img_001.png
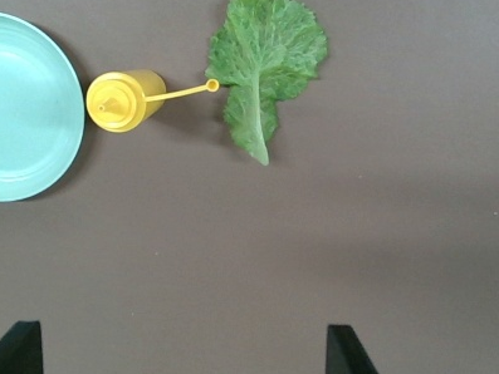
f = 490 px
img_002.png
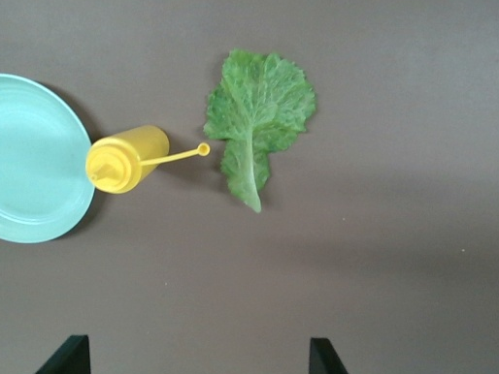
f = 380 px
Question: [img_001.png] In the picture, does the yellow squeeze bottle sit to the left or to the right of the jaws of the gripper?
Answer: Left

